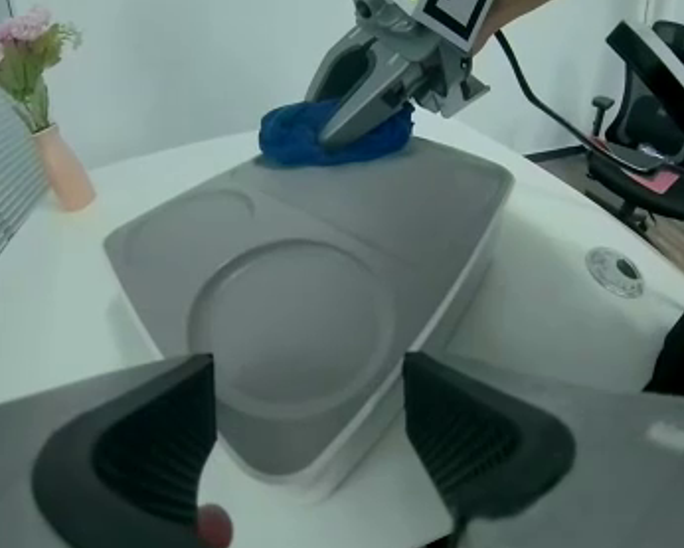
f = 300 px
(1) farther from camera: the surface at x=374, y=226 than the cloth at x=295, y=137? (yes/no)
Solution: no
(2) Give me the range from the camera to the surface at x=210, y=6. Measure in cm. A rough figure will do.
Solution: approx. 66 cm
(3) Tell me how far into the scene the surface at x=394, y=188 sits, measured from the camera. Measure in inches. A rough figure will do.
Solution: approx. 8 in
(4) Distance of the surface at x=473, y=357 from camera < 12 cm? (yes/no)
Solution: no
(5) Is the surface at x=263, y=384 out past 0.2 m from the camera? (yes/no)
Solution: no
